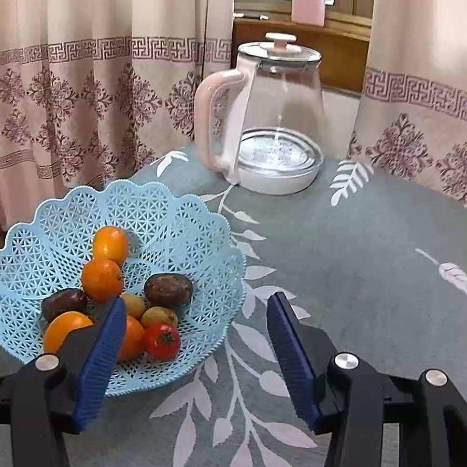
Measured across, the red tomato comes to 2.5cm.
The distance between the lens and the pink handle is 33.9cm.
Between the red tomato and the light blue lattice basket, the more distant from the lens is the light blue lattice basket.
The actual distance between the pink handle located at [215, 83] and the light blue lattice basket located at [174, 235] is close to 17.6cm.
